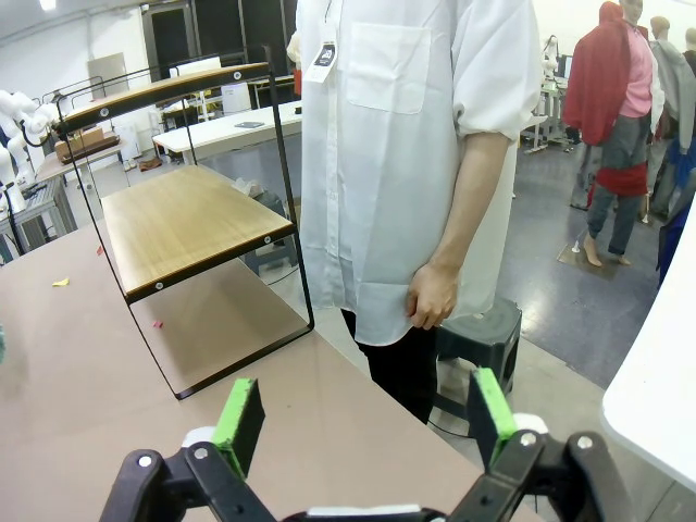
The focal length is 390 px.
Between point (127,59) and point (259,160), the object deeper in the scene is point (127,59).
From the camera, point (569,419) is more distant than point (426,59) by 0.700 metres.
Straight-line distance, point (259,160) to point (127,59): 3.636 metres.
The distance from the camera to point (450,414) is 1.252 metres.
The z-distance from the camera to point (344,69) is 0.545 metres.
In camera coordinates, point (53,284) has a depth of 0.695 metres.
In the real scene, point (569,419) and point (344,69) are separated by 1.325 metres, point to point.
